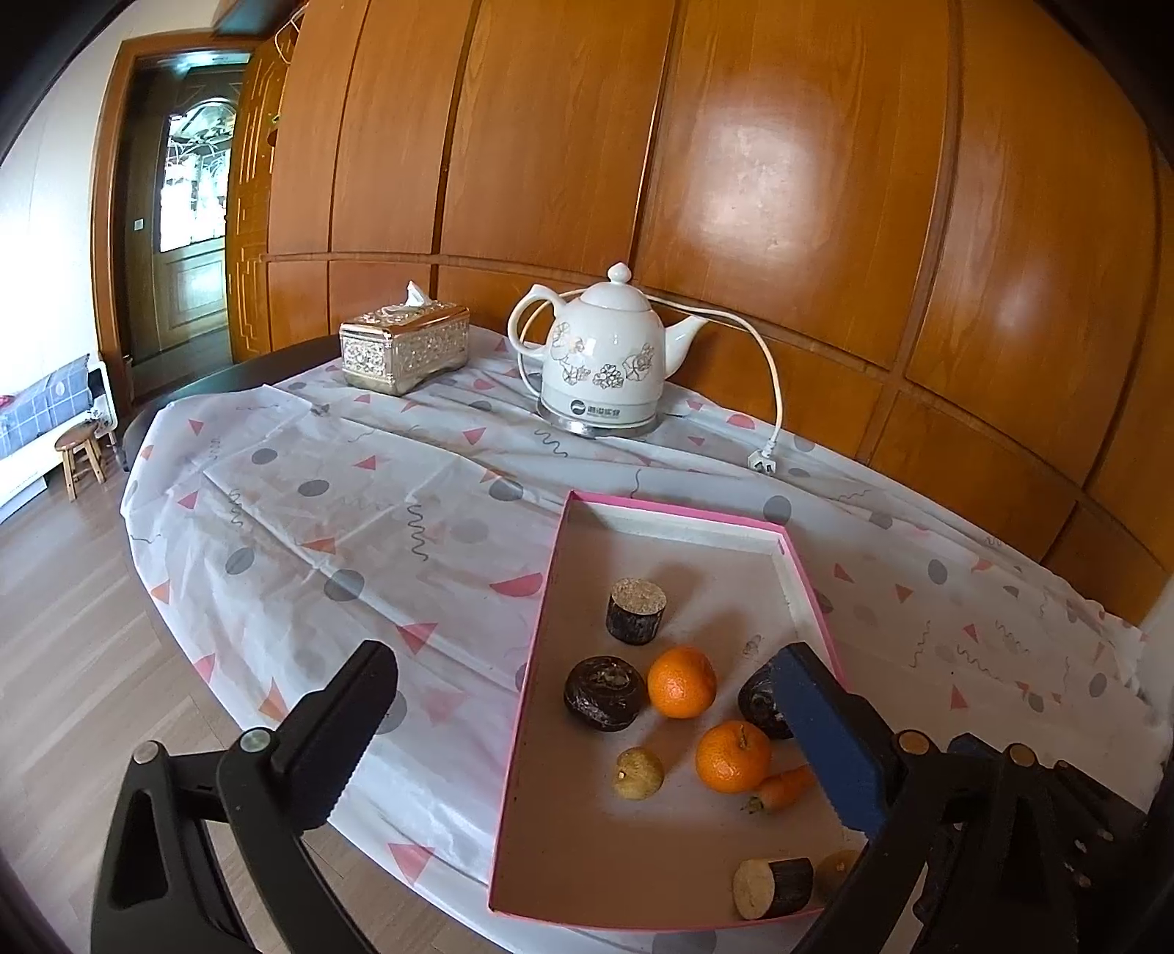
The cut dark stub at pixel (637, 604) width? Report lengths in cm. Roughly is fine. Probably around 3 centimeters.
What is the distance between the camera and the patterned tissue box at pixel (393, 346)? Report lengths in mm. It's about 501 millimeters away.
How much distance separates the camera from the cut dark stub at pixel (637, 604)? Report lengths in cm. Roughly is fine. 26 centimeters or so.
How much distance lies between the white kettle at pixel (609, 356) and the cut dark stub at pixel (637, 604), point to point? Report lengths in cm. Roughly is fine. 29 centimeters or so.
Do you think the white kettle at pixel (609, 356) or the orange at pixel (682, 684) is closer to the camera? The orange is closest.
